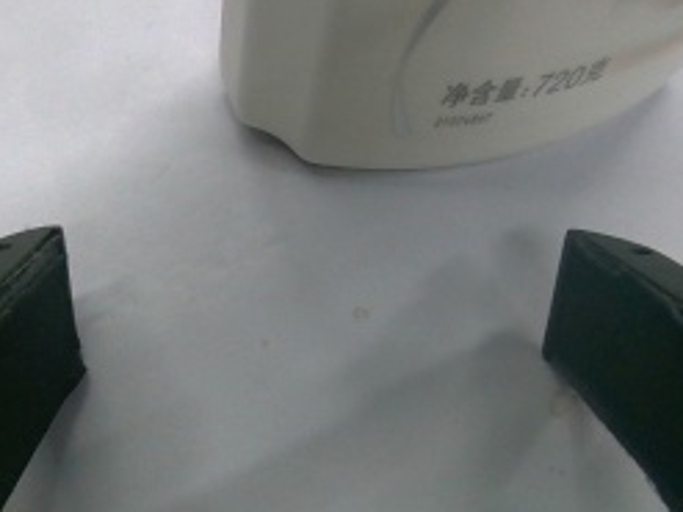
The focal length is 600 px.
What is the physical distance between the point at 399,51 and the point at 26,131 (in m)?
0.078

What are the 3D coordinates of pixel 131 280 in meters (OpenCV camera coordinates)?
(-0.039, 0.005, 0.107)

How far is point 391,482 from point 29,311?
61mm

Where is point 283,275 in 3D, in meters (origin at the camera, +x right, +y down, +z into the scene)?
(-0.011, 0.004, 0.111)

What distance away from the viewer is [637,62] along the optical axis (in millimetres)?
112

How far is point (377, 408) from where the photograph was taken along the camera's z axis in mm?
103

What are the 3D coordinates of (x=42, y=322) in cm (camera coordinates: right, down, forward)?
(-4.0, 0.9, 7.7)

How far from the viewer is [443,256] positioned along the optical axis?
4.61 inches

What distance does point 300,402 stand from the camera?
10.1 centimetres

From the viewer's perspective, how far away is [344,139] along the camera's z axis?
0.364 feet

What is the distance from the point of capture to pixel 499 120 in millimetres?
110

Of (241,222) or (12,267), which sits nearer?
(12,267)

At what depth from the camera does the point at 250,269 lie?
4.36 inches

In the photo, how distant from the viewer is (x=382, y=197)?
0.121 m

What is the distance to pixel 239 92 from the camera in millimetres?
112

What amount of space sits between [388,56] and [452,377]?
5.4 cm

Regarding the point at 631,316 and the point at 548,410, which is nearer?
the point at 631,316

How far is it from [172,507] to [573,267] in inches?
2.83

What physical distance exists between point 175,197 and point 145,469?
5.1 centimetres

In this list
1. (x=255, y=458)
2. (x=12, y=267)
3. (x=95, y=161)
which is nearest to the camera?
(x=12, y=267)

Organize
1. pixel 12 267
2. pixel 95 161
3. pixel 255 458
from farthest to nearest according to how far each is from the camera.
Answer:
pixel 95 161
pixel 255 458
pixel 12 267
